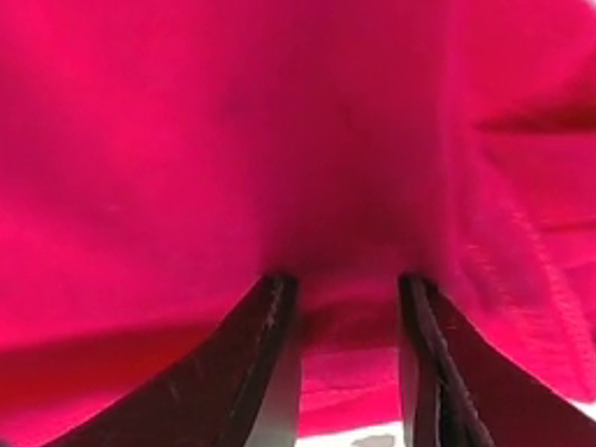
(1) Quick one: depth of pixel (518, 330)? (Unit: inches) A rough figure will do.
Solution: Around 6 inches.
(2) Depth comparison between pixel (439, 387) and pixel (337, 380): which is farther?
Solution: Pixel (337, 380), it's more distant.
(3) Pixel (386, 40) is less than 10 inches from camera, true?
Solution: yep
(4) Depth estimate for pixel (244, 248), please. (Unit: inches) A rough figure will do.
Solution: The depth is 6 inches.
